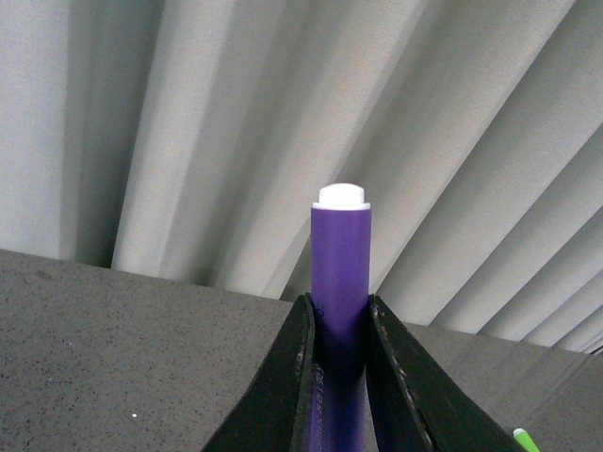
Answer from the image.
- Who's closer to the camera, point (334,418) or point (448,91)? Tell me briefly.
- Of point (334,418) and point (448,91), the camera is closer to point (334,418).
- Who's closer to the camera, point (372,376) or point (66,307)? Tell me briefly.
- Of point (372,376) and point (66,307), the camera is closer to point (372,376).
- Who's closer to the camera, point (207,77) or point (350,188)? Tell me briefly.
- Of point (207,77) and point (350,188), the camera is closer to point (350,188).
